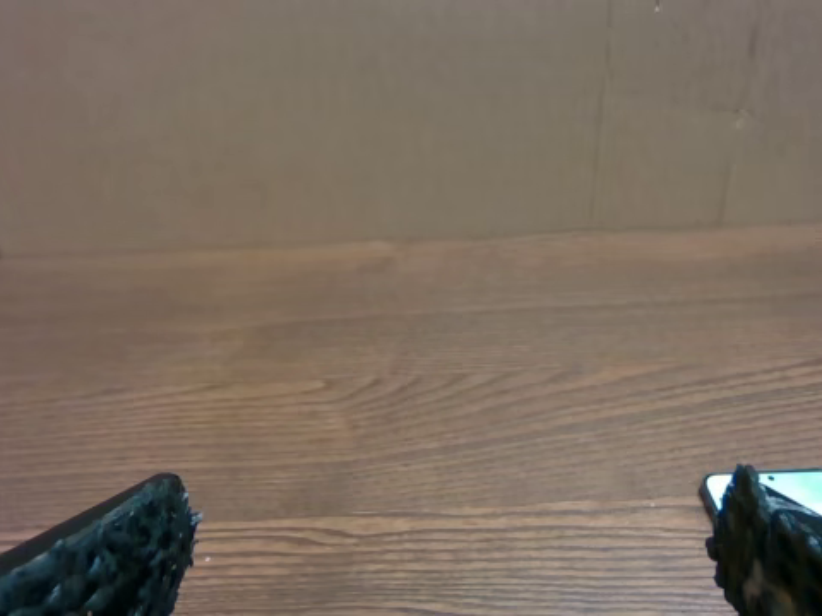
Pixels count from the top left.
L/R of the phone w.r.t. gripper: right
